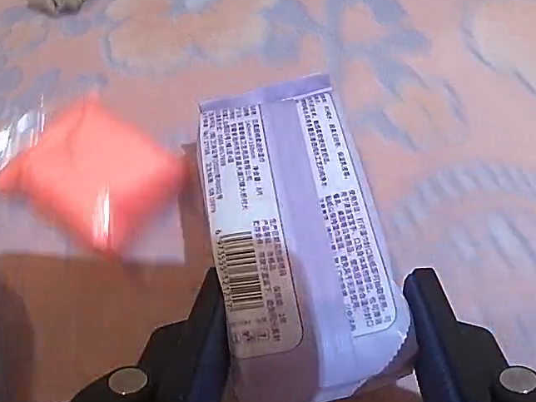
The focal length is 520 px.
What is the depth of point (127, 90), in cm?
19.6
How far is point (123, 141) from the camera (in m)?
0.154
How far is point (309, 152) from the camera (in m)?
0.124
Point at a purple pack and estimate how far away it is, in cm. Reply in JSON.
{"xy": [316, 307], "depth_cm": 10.0}
